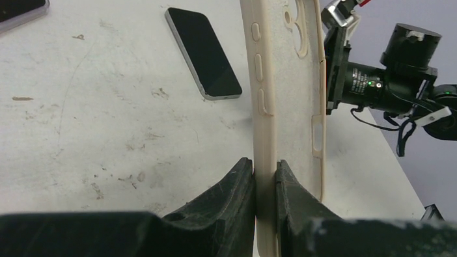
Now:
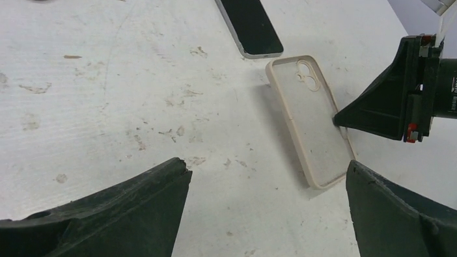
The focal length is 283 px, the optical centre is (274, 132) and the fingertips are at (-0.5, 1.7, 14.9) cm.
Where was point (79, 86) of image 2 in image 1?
[30, 131]
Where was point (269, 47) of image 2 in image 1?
[228, 89]
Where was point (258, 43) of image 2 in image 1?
[218, 85]
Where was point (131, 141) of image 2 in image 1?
[88, 190]
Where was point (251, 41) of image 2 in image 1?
[212, 83]
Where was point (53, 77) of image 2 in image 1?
[0, 121]
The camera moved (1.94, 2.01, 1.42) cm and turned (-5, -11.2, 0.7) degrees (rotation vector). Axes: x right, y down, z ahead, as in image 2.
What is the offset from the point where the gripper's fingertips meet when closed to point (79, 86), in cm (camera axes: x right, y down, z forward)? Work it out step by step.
Same point in image 1: (30, 131)
Lens distortion: small
Without the rotation = (30, 131) rotated by (5, 11.2, -0.7) degrees = (113, 110)
Shift in x = 113 - 79 = 34 px
Pixels from centre = 113 - 274 = -161 px
Depth = (focal length × move right - pixels from centre × move ahead) / shift = (283 × 1.94 - (-161) × 1.42) / 34 = (549.02 - (-228.62)) / 34 = 777.64 / 34 = 22.9 cm
Right of the camera ≈ -16.0 cm
Down from the camera ≈ -3.7 cm
From the fingertips = (right, down, depth) - fingertips = (-16.0, -3.7, 22.9) - (-0.5, 1.7, 14.9) = (-15.5, -5.4, 8.0) cm
Between the fingers? no
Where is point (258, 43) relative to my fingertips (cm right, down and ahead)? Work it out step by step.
Same point in image 1: (218, 85)
Lens distortion: small
Without the rotation = (218, 85) rotated by (5, 11.2, -0.7) degrees = (273, 61)
Shift in y = 61 - 43 = 18 px
Pixels from centre = 61 - 132 = -71 px
Depth = (focal length × move down - pixels from centre × move ahead) / shift = (283 × 2.01 - (-71) × 1.42) / 18 = (568.83 - (-100.82)) / 18 = 669.65 / 18 = 37.2 cm
Right of the camera = (x - centre x) × depth / focal length = (258 - 274) × 37.2 / 283 = -2.1 cm
Down from the camera = (y - centre y) × depth / focal length = (43 - 132) × 37.2 / 283 = -11.7 cm
From the fingertips = (right, down, depth) - fingertips = (-2.1, -11.7, 37.2) - (-0.5, 1.7, 14.9) = (-1.6, -13.4, 22.3) cm
Between the fingers? no
